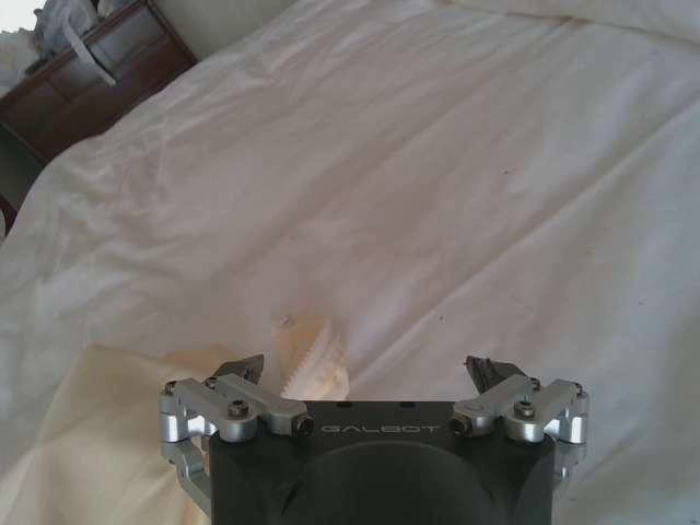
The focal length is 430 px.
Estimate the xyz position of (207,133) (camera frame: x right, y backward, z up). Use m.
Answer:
(-0.249, -0.771, 0.239)

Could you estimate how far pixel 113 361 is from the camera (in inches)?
11.06

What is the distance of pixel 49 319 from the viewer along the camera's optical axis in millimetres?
553

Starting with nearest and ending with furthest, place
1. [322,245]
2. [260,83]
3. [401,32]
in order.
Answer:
[322,245]
[401,32]
[260,83]

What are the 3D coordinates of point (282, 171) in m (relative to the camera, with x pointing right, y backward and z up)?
(-0.075, -0.514, 0.114)

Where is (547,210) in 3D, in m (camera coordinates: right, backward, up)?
(0.131, -0.277, 0.036)

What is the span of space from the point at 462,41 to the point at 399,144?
0.623 feet

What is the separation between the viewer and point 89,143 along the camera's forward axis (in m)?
1.36

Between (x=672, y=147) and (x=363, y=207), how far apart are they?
221mm

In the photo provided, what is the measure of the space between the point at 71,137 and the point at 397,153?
2877mm

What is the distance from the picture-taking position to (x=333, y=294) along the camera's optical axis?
0.33 meters

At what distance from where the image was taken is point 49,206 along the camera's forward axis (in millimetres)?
1039

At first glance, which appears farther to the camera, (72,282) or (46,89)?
(46,89)

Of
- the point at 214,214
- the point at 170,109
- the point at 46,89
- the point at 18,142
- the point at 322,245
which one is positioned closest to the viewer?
the point at 322,245

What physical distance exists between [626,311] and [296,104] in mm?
537

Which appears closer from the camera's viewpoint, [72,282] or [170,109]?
[72,282]

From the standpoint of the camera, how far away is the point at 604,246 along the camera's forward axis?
0.24m

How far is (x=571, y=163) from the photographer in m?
0.29

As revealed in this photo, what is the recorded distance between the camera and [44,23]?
2420mm

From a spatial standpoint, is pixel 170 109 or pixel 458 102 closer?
pixel 458 102

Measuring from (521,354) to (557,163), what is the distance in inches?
5.78

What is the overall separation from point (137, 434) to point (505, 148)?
31.3 centimetres

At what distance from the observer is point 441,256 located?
0.30m
